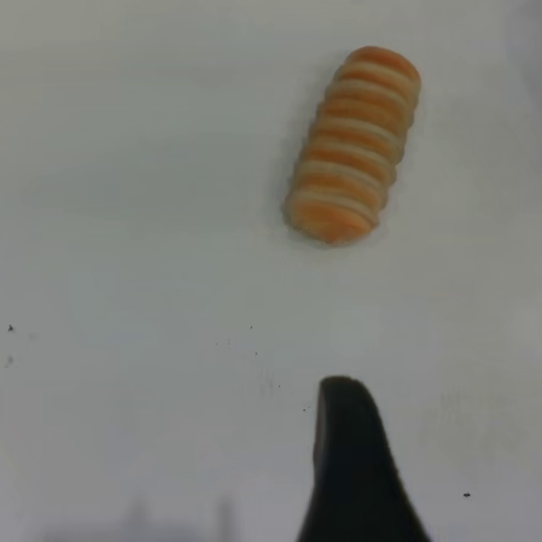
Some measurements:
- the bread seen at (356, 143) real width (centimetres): 6
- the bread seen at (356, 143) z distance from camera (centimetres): 49
